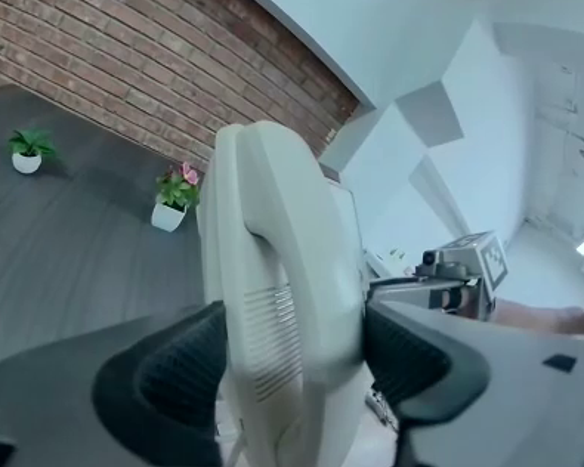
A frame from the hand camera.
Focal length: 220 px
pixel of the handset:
<283, 300>
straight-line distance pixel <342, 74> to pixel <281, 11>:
33.6 cm
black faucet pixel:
no black faucet in view
